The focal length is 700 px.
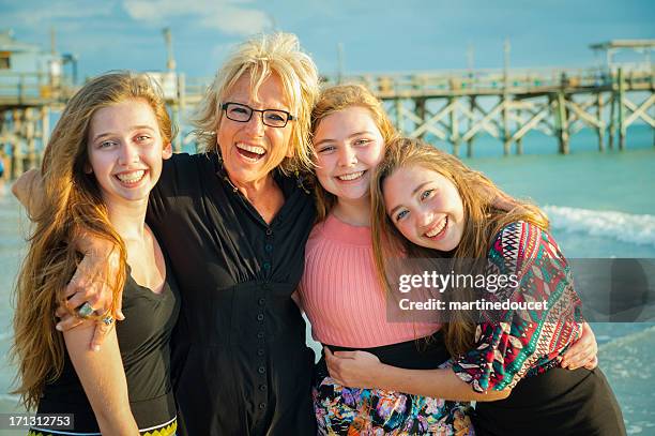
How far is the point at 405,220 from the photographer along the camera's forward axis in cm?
287

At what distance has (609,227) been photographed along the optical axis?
12.9m

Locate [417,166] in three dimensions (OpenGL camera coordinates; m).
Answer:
(0.37, 0.21, -2.89)

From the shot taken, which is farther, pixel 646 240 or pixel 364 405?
pixel 646 240

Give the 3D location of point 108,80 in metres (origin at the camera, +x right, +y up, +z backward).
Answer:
(-0.84, 0.52, -2.69)

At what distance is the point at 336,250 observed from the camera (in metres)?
3.06

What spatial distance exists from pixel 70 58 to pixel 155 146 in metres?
35.9

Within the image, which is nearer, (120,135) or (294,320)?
(120,135)

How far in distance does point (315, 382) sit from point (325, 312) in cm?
34

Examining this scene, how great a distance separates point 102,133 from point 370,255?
1.20m

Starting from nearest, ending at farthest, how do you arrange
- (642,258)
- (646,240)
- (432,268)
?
(432,268) < (642,258) < (646,240)

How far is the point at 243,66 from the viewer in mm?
2949

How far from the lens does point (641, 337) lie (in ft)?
19.4

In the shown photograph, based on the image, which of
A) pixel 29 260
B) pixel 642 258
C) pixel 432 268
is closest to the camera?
pixel 29 260

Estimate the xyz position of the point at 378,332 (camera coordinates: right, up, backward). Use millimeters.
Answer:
(214, -482, -2961)

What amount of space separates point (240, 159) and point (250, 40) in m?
0.51

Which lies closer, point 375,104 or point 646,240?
point 375,104

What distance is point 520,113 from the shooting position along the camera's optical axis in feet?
123

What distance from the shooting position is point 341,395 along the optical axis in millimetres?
2957

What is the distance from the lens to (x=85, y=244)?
249cm

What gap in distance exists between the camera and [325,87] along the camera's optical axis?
3.28m

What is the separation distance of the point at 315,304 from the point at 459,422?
0.78 metres

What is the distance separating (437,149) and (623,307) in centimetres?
344
